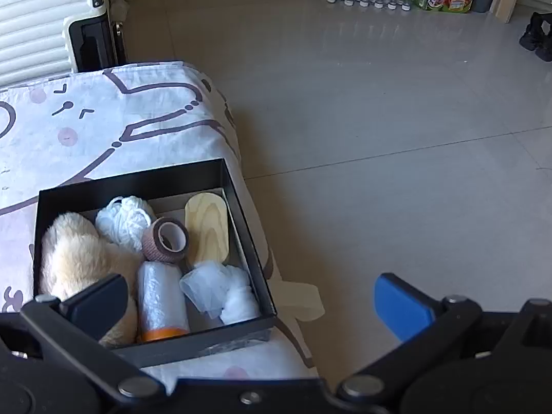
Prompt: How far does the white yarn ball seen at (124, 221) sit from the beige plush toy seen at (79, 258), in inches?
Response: about 2.8 in

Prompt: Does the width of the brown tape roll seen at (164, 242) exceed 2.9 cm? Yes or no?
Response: yes

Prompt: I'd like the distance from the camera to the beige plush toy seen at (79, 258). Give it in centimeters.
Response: about 28.9 cm

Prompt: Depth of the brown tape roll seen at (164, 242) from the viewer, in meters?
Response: about 0.346 m

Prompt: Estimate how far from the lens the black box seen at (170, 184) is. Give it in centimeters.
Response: about 38.3 cm

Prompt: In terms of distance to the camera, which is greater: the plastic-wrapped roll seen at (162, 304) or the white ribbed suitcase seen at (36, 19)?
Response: the white ribbed suitcase

